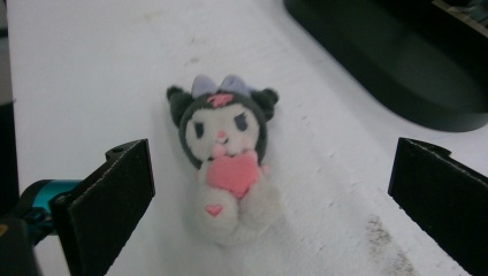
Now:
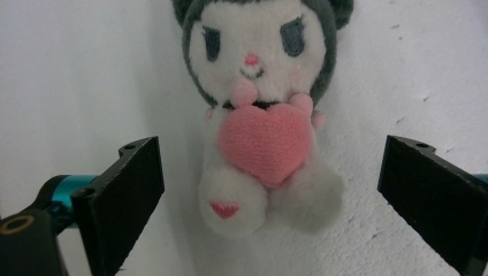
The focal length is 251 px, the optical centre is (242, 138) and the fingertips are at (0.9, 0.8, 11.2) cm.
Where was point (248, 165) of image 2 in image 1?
[225, 184]
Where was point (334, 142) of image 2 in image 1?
[281, 187]
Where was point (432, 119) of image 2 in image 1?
[338, 166]
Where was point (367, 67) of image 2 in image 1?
[293, 140]
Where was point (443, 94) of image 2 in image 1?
[341, 152]
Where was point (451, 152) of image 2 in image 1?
[355, 185]
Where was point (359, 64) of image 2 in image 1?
[288, 140]
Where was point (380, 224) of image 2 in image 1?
[322, 239]
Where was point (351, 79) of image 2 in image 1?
[285, 148]
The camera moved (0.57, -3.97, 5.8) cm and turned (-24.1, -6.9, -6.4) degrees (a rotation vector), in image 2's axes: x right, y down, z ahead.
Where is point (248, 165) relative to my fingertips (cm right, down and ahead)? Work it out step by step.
In image 1: (225, 184)
Lens distortion: small
Without the rotation = (225, 184) rotated by (24.1, 6.9, 6.4) degrees = (257, 76)
Shift in y = 76 - 165 = -89 px
Pixels from centre = 76 - 138 = -62 px
Depth = (focal length * move down - pixels from centre * move ahead) / shift = (251 * (-3.97) - (-62) * 5.8) / (-89) = (-996.47 - (-359.6)) / (-89) = -636.87 / (-89) = 7.2 cm
Right of the camera = (x - centre x) * depth / focal length = (248 - 242) * 7.2 / 251 = 0.2 cm
Down from the camera = (y - centre y) * depth / focal length = (165 - 138) * 7.2 / 251 = 0.8 cm
Offset = (right, down, depth) - fingertips = (0.2, 0.8, 7.2) - (0.9, 0.8, 11.2) = (-0.7, 0.0, -4.0) cm
Would closing now pinch that exact spot? maybe
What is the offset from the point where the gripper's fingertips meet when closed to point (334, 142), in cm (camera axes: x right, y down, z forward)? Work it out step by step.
In image 1: (281, 187)
Lens distortion: small
Without the rotation = (281, 187) rotated by (24.1, 6.9, 6.4) degrees = (313, 86)
Shift in y = 86 - 142 = -56 px
Pixels from centre = 86 - 138 = -52 px
Depth = (focal length * move down - pixels from centre * move ahead) / shift = (251 * (-3.97) - (-52) * 5.8) / (-56) = (-996.47 - (-301.6)) / (-56) = -694.87 / (-56) = 12.4 cm
Right of the camera = (x - centre x) * depth / focal length = (334 - 242) * 12.4 / 251 = 4.5 cm
Down from the camera = (y - centre y) * depth / focal length = (142 - 138) * 12.4 / 251 = 0.2 cm
Offset = (right, down, depth) - fingertips = (4.5, 0.2, 12.4) - (0.9, 0.8, 11.2) = (3.6, -0.6, 1.2) cm
Would closing now pinch that exact spot? maybe
